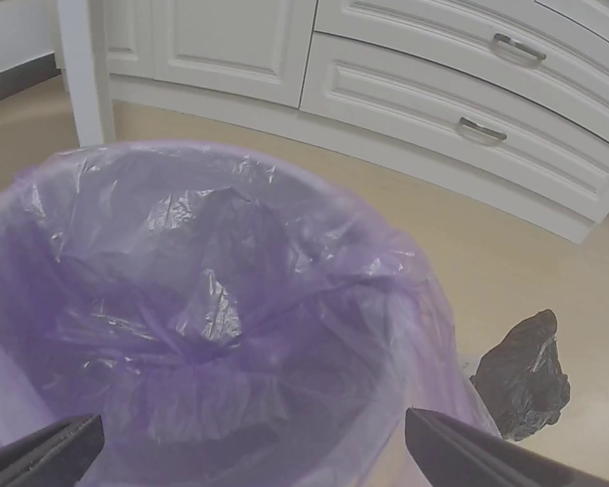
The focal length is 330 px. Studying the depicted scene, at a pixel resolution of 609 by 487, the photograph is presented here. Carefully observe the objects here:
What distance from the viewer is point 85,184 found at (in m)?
0.176

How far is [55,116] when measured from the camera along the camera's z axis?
2.325ft

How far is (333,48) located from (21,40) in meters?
1.055

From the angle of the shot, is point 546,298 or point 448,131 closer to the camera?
point 546,298

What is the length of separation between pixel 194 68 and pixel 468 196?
2.409 feet

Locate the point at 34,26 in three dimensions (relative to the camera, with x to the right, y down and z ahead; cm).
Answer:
(-90.4, -78.4, 77.1)

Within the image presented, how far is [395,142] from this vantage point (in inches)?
29.07

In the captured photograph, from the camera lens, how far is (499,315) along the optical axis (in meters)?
0.499

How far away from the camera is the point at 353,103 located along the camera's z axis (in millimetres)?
698

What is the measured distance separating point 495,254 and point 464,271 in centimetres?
12.2

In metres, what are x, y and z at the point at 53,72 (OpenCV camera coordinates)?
(-0.924, -0.672, 0.926)

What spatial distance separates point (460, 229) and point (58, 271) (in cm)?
68.6

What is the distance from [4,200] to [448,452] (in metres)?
0.228

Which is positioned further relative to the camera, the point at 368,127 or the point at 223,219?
the point at 368,127

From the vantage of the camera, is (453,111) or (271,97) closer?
(453,111)

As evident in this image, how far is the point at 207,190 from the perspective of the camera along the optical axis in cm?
21.2

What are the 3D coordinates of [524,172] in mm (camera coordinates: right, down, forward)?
(503, -159, 679)

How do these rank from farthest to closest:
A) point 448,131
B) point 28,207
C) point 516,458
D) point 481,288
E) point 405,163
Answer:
point 405,163 → point 448,131 → point 481,288 → point 28,207 → point 516,458

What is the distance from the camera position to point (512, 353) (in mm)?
278

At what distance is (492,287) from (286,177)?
497 millimetres

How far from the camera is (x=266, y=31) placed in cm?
63.4

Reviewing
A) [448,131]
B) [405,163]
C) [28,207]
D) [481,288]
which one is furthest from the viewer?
[405,163]

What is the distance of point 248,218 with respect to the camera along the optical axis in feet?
0.702
